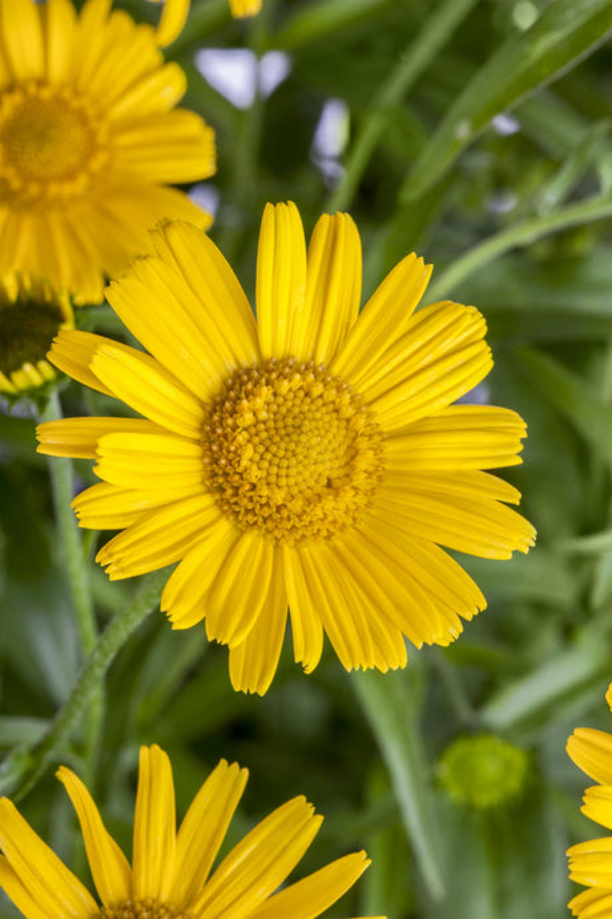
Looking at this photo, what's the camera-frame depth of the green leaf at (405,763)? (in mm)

189 mm

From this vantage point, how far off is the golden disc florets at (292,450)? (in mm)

162 mm

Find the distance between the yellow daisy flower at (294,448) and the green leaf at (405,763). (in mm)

48 mm

